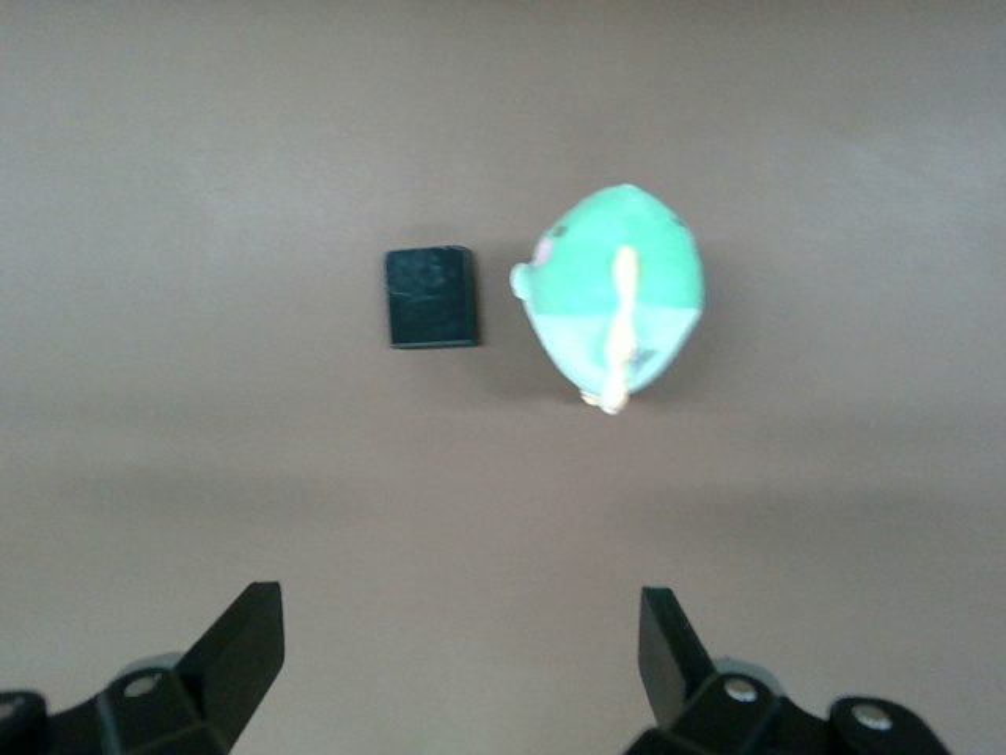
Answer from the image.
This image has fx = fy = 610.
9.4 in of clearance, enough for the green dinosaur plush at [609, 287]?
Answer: yes
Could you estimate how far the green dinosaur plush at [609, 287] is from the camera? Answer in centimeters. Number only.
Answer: 34.2
